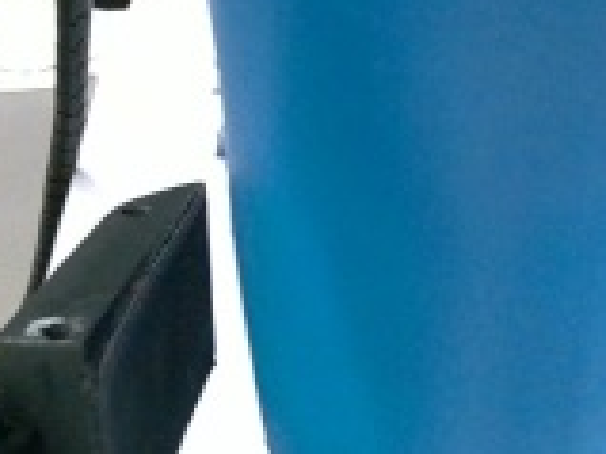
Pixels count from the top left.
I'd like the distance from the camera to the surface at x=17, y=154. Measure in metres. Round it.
Roughly 1.53 m.
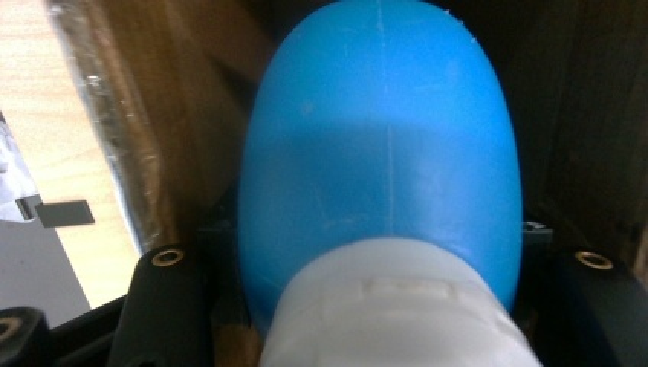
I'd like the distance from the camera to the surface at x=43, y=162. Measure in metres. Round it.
Roughly 0.25 m.
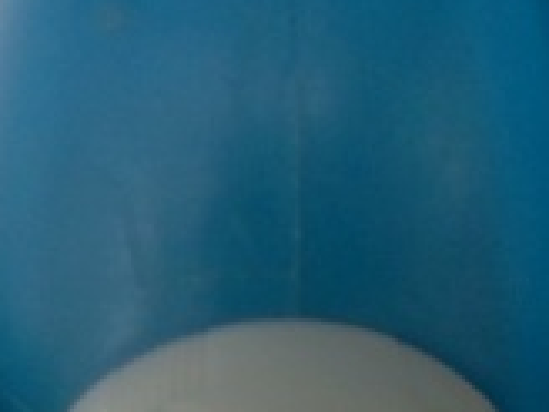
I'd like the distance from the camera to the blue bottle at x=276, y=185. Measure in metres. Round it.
Roughly 0.07 m.
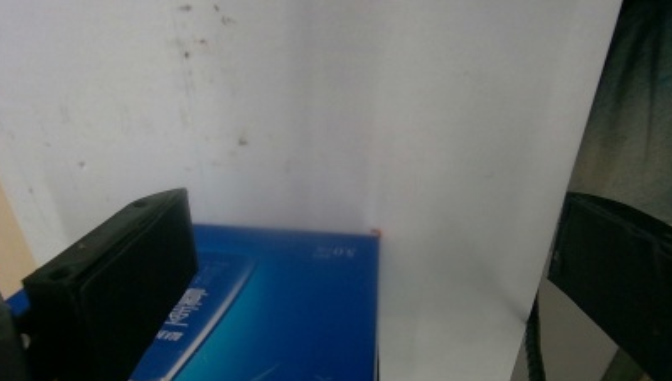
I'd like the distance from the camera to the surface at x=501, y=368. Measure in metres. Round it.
Roughly 0.37 m.
